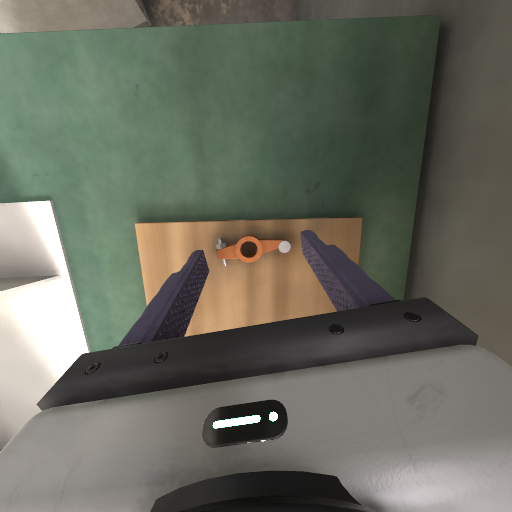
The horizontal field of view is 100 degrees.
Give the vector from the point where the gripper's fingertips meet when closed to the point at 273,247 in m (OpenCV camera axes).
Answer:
(0.020, -0.005, 0.011)

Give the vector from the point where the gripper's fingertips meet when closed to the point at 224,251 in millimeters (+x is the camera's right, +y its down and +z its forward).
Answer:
(-30, -1, 12)

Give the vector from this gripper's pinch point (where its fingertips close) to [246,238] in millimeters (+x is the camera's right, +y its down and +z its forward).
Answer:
(-7, -13, 7)

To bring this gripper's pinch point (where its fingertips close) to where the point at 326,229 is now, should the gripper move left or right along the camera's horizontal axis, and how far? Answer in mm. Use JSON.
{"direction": "right", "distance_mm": 76}

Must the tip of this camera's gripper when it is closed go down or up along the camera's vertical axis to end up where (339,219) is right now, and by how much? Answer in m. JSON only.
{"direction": "up", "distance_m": 0.034}

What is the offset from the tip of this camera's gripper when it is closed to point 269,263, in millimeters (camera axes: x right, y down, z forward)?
(17, 12, 27)

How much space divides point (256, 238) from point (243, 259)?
2.5 centimetres

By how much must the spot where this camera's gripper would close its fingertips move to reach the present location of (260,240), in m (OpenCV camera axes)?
(0.007, -0.012, 0.009)

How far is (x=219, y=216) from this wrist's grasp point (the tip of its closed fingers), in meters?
0.059

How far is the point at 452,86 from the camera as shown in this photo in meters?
0.192

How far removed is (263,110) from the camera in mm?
211

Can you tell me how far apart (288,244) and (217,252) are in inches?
2.86

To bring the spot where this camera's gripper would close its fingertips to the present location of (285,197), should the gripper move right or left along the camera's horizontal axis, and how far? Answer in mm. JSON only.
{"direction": "right", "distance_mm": 34}

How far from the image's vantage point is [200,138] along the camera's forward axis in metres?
0.217

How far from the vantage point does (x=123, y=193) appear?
22.9cm

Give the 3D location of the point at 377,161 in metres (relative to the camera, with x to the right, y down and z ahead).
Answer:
(0.124, -0.096, 0.220)

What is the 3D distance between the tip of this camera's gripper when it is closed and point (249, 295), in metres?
0.060

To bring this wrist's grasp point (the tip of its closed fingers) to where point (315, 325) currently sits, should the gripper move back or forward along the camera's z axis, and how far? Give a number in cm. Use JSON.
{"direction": "back", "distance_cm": 13.6}

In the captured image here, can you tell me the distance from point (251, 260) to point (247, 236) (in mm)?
25

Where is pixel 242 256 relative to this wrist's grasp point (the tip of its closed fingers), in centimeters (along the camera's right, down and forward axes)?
(-1.1, 0.5, 1.1)
